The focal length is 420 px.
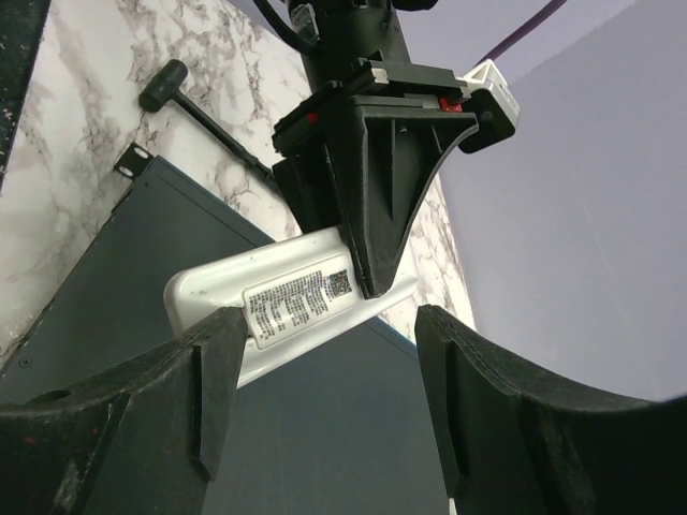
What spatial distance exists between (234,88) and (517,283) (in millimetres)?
567

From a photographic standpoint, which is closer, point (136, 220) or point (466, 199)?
point (136, 220)

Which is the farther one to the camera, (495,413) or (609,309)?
(609,309)

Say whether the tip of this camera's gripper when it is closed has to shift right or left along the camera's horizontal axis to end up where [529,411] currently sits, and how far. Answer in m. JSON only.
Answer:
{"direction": "right", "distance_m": 0.032}

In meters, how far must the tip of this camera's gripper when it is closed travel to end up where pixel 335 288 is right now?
0.037

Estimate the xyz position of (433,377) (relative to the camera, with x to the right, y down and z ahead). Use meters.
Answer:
(0.025, 0.034, 0.123)

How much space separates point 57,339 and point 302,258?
179 millimetres

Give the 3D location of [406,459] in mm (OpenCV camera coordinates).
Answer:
(63, 211, 442)

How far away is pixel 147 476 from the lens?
77 mm

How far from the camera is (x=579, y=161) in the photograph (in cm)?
72.6

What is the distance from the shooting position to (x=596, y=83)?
0.730 metres

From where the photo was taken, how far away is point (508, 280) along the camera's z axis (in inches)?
30.36

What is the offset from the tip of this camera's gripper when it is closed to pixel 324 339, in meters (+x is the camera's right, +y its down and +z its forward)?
(-0.004, 0.016, 0.037)

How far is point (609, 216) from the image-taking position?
0.673m

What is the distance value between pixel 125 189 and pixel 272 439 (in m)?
0.246

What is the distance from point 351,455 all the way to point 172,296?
30.3 cm

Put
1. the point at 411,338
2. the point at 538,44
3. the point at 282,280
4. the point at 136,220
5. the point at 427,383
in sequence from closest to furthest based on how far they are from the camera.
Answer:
the point at 427,383
the point at 282,280
the point at 136,220
the point at 411,338
the point at 538,44

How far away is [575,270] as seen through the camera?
69.2 cm

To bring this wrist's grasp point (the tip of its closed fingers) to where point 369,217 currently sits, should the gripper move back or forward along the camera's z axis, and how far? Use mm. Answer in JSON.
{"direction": "forward", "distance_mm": 42}

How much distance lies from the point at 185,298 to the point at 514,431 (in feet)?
0.384

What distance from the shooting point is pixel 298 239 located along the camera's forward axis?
0.180 metres

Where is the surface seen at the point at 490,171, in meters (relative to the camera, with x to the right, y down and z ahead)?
(0.289, -0.178, 0.845)

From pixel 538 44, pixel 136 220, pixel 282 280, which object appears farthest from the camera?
pixel 538 44

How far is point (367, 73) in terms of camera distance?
17.8 cm

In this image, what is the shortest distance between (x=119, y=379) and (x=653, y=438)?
0.086 meters

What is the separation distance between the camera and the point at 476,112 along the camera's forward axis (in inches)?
10.42

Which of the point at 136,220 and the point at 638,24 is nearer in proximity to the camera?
the point at 136,220
